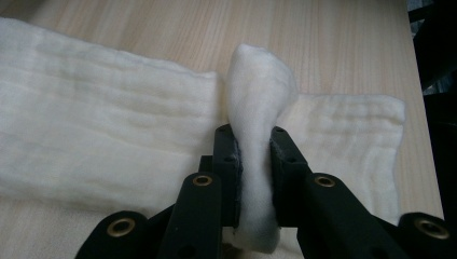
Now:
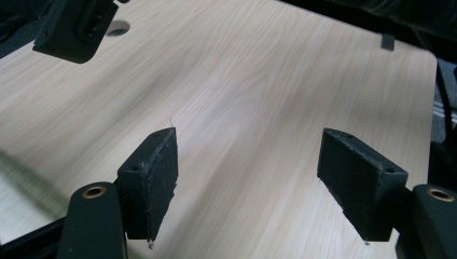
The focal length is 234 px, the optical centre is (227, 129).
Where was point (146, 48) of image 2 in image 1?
out of view
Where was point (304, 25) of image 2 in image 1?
out of view
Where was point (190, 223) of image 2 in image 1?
out of view
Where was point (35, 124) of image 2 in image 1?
out of view
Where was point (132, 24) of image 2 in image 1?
out of view
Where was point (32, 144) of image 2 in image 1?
out of view
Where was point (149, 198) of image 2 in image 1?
on the gripper
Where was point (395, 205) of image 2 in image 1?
on the gripper
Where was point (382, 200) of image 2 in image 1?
on the gripper
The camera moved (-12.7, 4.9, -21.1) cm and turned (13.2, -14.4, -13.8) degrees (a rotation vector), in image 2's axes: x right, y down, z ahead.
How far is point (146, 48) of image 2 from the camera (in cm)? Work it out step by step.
In image 1: out of view, so can't triangulate
Depth by eye ≈ 38.3 cm
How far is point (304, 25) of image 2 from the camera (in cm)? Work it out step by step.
In image 1: out of view, so can't triangulate
Depth by eye ≈ 44.1 cm
